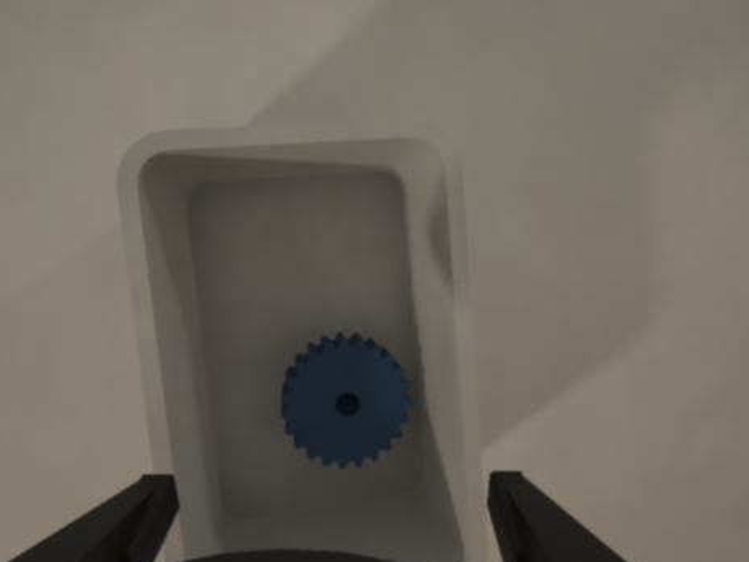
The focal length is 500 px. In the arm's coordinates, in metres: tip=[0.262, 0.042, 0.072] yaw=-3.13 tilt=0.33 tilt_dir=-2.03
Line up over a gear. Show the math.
Gear: at (352, 417)
Going straight down, the gripper lands at: (318, 398)
Gap right in the image ≈ 0.012 m
Gap up in the image ≈ -0.008 m
Image right, in the arm's axes = (cos(yaw), sin(yaw)) = (cos(-3.13), sin(-3.13)) = (-1.000, -0.012)
Image up, in the arm's axes = (-sin(yaw), cos(yaw)) = (0.012, -1.000)
Move = gap right × image right + gap up × image up = 0.012 × (-1.000, -0.012) + (-0.008) × (0.012, -1.000) = (-0.012, 0.008) m
New position = tip + move = (0.262, 0.042) + (-0.012, 0.008) = (0.250, 0.050) m
Distance to move = √((-0.012)² + 0.008²) = 0.014 m
Already lined up (within 0.02 m)? 0.014 < 0.02, so yes
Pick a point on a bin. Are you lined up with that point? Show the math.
Bin: at (282, 281)
Going straight down, the gripper lands at: (318, 398)
Gap right in the image ≈ -0.013 m
Gap up in the image ≈ 0.042 m
Image right, in the arm's axes = (cos(yaw), sin(yaw)) = (cos(-3.13), sin(-3.13)) = (-1.000, -0.012)
Image up, in the arm's axes = (-sin(yaw), cos(yaw)) = (0.012, -1.000)
Move = gap right × image right + gap up × image up = -0.013 × (-1.000, -0.012) + 0.042 × (0.012, -1.000) = (0.014, -0.042) m
New position = tip + move = (0.262, 0.042) + (0.014, -0.042) = (0.276, 0.000) m
Distance to move = √(0.014² + (-0.042)²) = 0.044 m
Lined up (within 0.02 m)? 0.044 ≥ 0.02, so no
